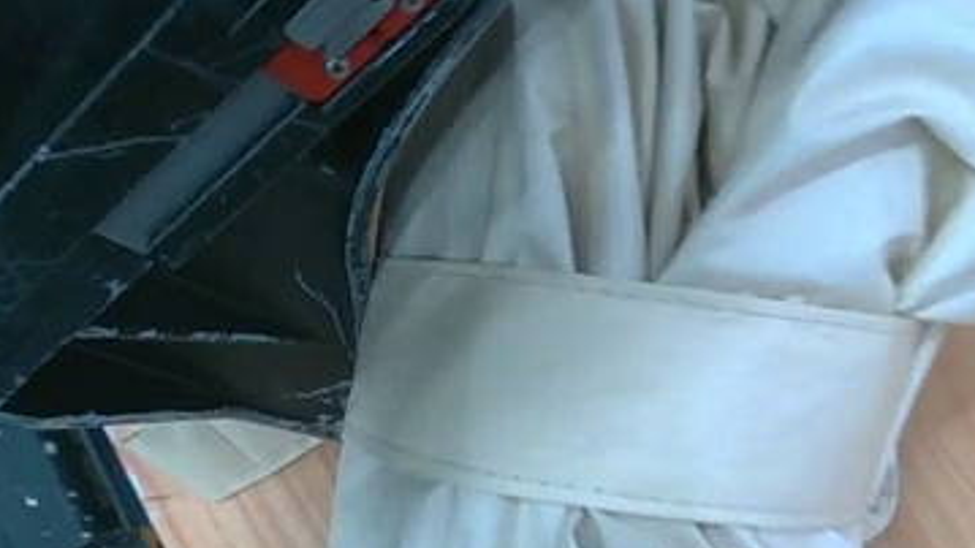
the strap at (558, 389) how wide
Measure in m. Number only.
0.030
At what distance from the camera does the strap at (558, 389) appear, in m? Number only.
0.152
Work out how long the strap at (558, 389) is. Measure in m. Number only.
0.075
